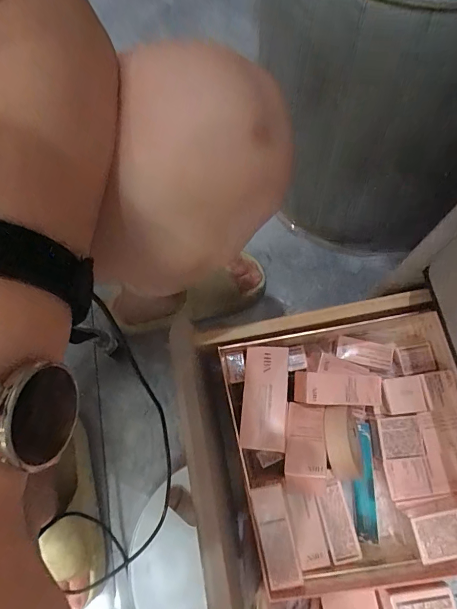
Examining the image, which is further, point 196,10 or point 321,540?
point 196,10

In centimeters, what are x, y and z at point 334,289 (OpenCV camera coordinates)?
(17.8, -2.6, 65.0)

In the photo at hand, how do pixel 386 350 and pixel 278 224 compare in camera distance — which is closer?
pixel 386 350

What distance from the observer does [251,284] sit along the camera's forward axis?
24.75 inches

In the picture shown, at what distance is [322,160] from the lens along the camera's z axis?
17.11 inches

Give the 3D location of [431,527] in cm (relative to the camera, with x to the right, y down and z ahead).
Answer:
(19.5, 21.4, 37.2)

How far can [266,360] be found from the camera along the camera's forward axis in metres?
0.408

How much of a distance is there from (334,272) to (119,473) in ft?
1.510

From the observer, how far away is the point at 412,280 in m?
0.405

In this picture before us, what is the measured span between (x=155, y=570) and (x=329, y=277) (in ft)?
1.641

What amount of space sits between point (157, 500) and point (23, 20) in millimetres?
567

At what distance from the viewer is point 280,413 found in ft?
1.281

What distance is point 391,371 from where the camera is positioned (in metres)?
0.466

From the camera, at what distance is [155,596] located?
522mm

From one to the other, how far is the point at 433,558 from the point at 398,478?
2.99 inches

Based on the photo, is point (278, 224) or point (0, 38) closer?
point (0, 38)

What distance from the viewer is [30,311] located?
0.151 meters

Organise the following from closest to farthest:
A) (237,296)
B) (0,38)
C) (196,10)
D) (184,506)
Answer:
(0,38) < (184,506) < (237,296) < (196,10)

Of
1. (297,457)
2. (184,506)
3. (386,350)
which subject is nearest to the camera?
(297,457)

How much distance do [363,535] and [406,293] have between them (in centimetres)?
27.3

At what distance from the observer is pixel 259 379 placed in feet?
1.329

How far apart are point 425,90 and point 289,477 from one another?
34.5 centimetres

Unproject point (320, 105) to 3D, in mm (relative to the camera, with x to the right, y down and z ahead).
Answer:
(76, -166, 323)
